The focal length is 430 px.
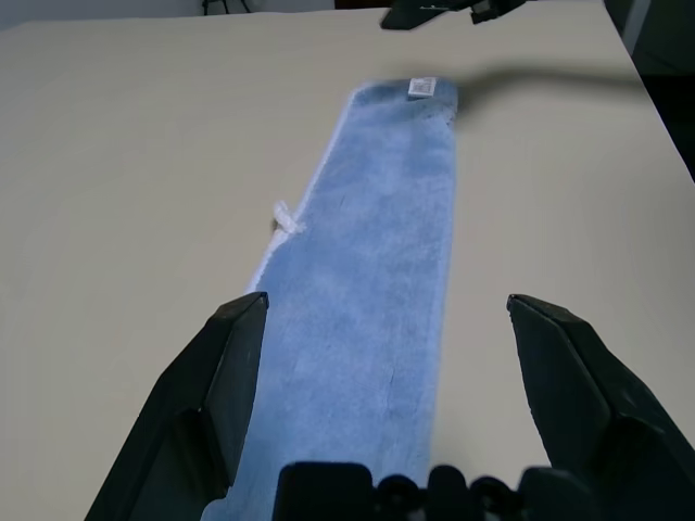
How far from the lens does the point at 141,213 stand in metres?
0.341

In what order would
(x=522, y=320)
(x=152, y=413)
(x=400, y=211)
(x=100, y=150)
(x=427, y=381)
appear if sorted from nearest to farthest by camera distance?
(x=152, y=413) → (x=522, y=320) → (x=427, y=381) → (x=400, y=211) → (x=100, y=150)

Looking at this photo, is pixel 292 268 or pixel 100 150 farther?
pixel 100 150

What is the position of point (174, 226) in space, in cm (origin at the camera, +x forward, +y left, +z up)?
(32.4, 13.0, 2.9)

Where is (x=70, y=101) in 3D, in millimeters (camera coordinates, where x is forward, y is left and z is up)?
(525, 340, 201)

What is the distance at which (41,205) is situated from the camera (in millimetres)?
365

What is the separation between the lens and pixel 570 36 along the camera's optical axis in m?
0.496

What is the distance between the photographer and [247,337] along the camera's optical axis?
0.103 meters

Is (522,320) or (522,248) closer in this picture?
(522,320)

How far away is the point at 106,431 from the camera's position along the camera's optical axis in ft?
0.697

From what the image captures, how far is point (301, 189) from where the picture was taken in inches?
13.26

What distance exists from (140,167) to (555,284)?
35.6 cm

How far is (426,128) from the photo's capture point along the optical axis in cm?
38.2

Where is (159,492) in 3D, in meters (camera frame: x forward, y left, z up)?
(0.066, 0.029, -0.035)

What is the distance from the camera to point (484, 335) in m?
0.231

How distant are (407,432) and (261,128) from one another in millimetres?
326

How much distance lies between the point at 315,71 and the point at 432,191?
27.7cm

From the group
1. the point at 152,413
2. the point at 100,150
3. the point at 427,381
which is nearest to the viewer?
the point at 152,413

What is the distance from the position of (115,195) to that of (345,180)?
19.8cm

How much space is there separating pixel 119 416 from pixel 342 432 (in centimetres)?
11.5

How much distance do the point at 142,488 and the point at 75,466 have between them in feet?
0.600

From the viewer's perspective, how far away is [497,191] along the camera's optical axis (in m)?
0.315
